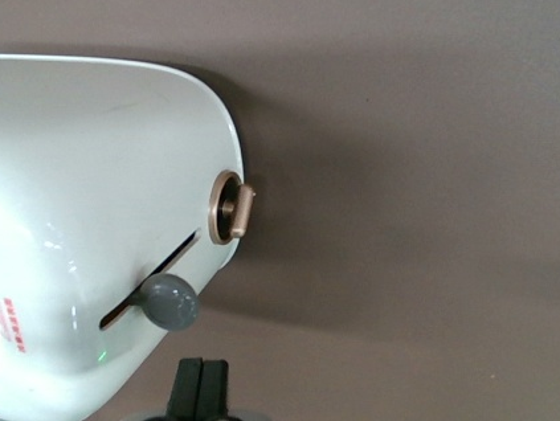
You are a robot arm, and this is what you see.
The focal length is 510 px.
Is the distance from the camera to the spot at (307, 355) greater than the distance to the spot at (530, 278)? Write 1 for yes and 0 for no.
1
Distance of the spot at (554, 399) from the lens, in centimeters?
30.3 centimetres
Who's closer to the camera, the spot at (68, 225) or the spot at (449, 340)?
The spot at (68, 225)
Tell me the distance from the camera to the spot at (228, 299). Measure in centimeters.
34.7 centimetres
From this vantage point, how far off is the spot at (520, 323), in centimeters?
28.9 centimetres
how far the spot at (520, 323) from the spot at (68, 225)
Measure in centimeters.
24.4 centimetres
